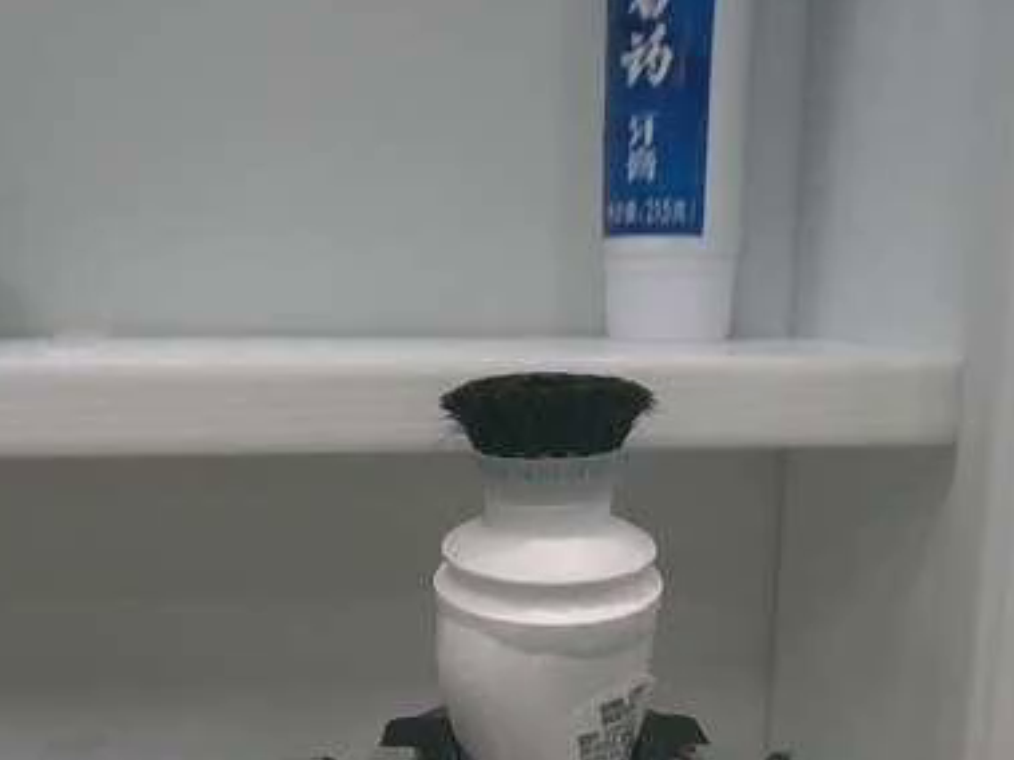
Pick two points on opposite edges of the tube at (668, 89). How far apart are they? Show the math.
Actual span ≈ 3.4 cm
Edges: (605, 89), (746, 91)
Span in pixels = √((746 - 605)² + (91 - 89)²) = 141 px
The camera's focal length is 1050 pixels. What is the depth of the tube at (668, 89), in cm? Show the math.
Depth = focal length × actual span / span in pixels = 1050 × 3.4 / 141 = 25.3 cm
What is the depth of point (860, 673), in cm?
25.3
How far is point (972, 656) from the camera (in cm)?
20.0
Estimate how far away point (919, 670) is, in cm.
22.2
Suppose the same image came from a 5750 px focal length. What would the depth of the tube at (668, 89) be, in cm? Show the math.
Depth = focal length × actual span / span in pixels = 5750 × 3.4 / 141 = 138.7 cm
